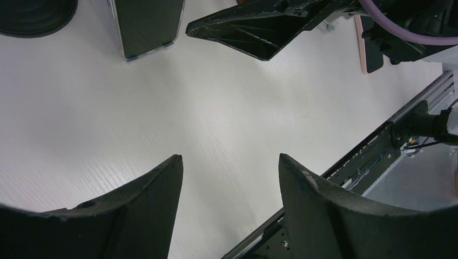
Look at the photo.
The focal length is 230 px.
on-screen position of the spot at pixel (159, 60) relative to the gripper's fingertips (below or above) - above
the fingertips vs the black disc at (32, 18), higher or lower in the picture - lower
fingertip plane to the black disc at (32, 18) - 164 mm
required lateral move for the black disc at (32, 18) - left
